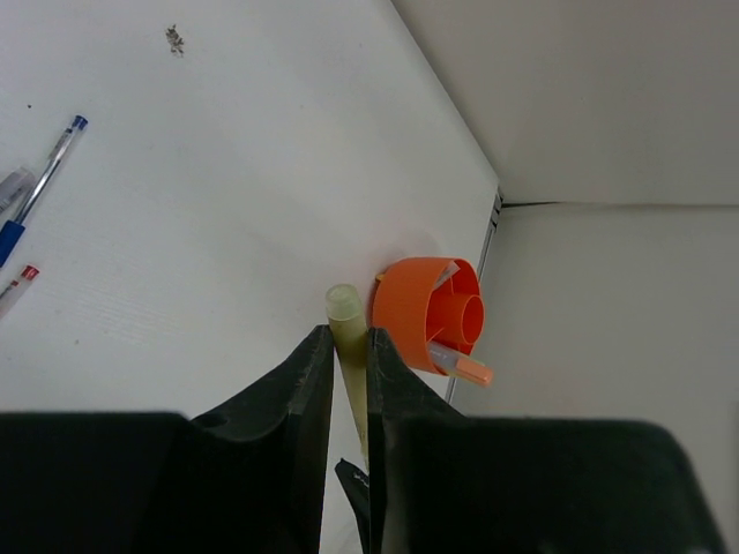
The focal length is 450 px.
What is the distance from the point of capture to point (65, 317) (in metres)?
0.31

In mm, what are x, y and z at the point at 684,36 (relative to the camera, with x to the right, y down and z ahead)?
(355, -276, 497)

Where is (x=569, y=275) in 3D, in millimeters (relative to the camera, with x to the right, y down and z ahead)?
(389, -16, 852)

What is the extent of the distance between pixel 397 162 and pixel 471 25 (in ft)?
0.63

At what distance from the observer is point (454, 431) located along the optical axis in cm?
3.4

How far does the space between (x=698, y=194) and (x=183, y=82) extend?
0.80m

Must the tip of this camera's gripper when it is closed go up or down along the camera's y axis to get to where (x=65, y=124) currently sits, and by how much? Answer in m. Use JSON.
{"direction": "up", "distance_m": 0.124}

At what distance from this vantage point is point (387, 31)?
56.4 centimetres

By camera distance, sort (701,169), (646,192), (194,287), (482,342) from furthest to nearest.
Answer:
(482,342), (646,192), (701,169), (194,287)

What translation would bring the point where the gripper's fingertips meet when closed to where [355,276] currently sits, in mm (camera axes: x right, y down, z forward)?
(-7, -26, 402)

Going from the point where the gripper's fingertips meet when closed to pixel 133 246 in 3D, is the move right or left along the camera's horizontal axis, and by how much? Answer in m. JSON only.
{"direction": "left", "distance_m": 0.171}

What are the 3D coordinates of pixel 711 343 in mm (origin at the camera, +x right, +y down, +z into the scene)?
(536, 92, 689)

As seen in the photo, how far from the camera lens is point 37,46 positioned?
0.933 feet

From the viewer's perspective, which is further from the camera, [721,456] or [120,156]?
[721,456]

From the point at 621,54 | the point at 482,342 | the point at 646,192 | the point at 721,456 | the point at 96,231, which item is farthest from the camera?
the point at 482,342

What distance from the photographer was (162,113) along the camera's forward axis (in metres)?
0.35

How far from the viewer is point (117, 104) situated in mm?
324

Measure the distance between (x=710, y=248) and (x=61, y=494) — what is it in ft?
3.03

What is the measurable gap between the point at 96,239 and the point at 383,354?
290 millimetres

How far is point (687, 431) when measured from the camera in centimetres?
66.7

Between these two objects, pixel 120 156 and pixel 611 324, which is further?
pixel 611 324

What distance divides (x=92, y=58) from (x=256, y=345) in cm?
26.8

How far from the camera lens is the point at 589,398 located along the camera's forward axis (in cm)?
75.7

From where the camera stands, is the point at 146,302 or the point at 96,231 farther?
the point at 146,302

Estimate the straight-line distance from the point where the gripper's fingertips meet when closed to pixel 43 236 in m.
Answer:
0.26

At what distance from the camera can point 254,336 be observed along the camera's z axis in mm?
439

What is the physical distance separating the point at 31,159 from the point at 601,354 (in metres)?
0.81
